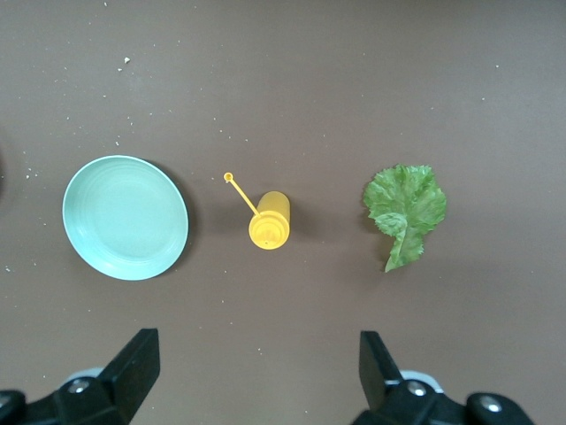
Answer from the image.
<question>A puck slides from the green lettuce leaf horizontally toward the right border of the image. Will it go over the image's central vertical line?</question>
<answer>No.</answer>
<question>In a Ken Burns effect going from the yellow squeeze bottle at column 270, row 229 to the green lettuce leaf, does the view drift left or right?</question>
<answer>Right.</answer>
